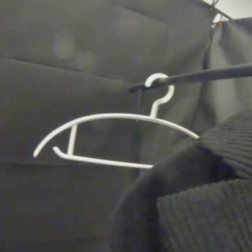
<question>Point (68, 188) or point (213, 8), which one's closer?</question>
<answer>Point (68, 188)</answer>
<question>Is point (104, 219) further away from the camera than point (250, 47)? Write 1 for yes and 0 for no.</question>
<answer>0</answer>
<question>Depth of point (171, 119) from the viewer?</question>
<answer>1199 mm</answer>
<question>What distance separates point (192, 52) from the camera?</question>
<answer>1306 mm</answer>
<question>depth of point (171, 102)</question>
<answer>1207 mm</answer>
